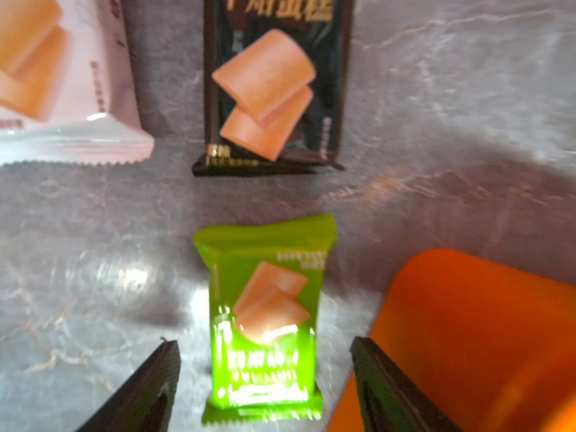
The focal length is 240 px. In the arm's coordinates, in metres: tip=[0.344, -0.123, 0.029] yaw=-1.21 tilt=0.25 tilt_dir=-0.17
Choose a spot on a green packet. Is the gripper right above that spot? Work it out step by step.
Green packet: at (263, 299)
Spot straight below the gripper: (266, 344)
Error right in the picture ≈ 0.000 m
Error up in the picture ≈ 0.019 m
Picture right, in the arm's axes = (cos(yaw), sin(yaw)) = (cos(-1.21), sin(-1.21)) = (0.353, -0.936)
Picture up, in the arm's axes = (-sin(yaw), cos(yaw)) = (0.936, 0.353)
Move = error right × picture right + error up × picture up = 0.000 × (0.353, -0.936) + 0.019 × (0.936, 0.353) = (0.018, 0.007) m
Target = tip + move = (0.344, -0.123) + (0.018, 0.007) = (0.362, -0.116) m
Length of the move = √(0.018² + 0.007²) = 0.019 m
Lined up (within 0.02 m)? 0.019 < 0.02, so yes
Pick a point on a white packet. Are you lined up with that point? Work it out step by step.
White packet: at (35, 81)
Spot straight below the gripper: (266, 344)
Error right in the picture ≈ -0.064 m
Error up in the picture ≈ 0.089 m
Picture right, in the arm's axes = (cos(yaw), sin(yaw)) = (cos(-1.21), sin(-1.21)) = (0.353, -0.936)
Picture up, in the arm's axes = (-sin(yaw), cos(yaw)) = (0.936, 0.353)
Move = error right × picture right + error up × picture up = -0.064 × (0.353, -0.936) + 0.089 × (0.936, 0.353) = (0.061, 0.091) m
Target = tip + move = (0.344, -0.123) + (0.061, 0.091) = (0.405, -0.032) m
Length of the move = √(0.061² + 0.091²) = 0.110 m
Lined up (within 0.02 m)? 0.110 ≥ 0.02, so no
